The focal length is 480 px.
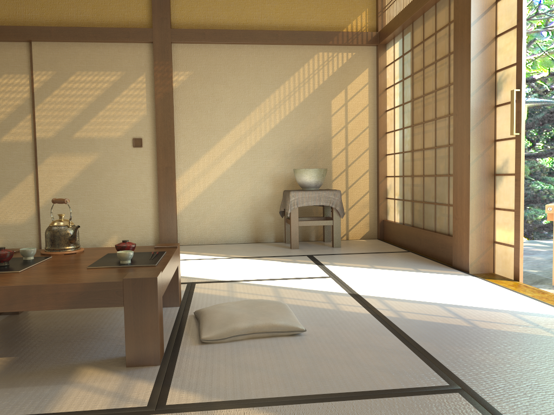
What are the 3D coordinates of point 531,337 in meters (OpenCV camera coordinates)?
(1.13, 0.58, 2.12)

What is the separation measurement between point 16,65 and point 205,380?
4.73m

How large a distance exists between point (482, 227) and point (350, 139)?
231 cm

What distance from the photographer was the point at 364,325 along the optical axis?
92.2 inches

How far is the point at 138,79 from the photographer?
5240 millimetres

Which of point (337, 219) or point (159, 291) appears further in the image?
point (337, 219)

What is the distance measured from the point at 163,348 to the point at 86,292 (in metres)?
0.39

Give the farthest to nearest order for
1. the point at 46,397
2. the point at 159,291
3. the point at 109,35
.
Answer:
the point at 109,35
the point at 159,291
the point at 46,397

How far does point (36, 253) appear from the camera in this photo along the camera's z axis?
259 centimetres

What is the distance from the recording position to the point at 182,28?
5.26 meters

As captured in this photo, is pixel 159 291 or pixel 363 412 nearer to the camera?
pixel 363 412

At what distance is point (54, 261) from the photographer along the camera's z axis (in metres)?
2.32

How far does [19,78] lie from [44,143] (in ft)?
2.40

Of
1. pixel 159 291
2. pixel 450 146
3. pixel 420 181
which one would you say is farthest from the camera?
pixel 420 181

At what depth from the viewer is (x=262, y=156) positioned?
5440 mm

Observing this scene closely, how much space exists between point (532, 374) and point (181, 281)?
233 cm

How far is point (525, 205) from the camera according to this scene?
29.4 feet

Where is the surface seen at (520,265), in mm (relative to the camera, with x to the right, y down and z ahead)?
(1652, 395, 3260)

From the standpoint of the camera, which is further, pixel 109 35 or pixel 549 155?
pixel 549 155

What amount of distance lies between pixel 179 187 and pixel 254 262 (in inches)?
64.9

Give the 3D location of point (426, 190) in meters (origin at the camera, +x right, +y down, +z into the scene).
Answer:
(1.40, -0.16, 4.48)

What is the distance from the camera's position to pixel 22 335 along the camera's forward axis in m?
2.27

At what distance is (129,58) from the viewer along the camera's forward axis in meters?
5.22
